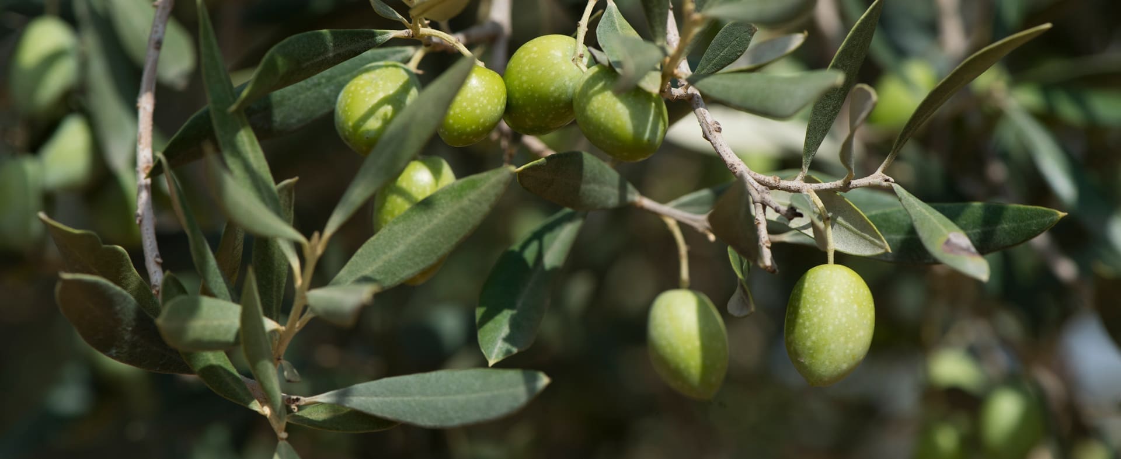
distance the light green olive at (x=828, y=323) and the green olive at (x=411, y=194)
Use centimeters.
Best guess: 8.3 cm.

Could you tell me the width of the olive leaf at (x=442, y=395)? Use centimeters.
roughly 1.0 cm

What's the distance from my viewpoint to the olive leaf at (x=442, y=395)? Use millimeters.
It's roughly 209 mm from the lens.

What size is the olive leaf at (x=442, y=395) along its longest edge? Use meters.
I make the olive leaf at (x=442, y=395) about 0.042 m.

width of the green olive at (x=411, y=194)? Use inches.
0.6 in wide.

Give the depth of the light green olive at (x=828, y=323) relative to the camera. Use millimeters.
212 mm, roughly.

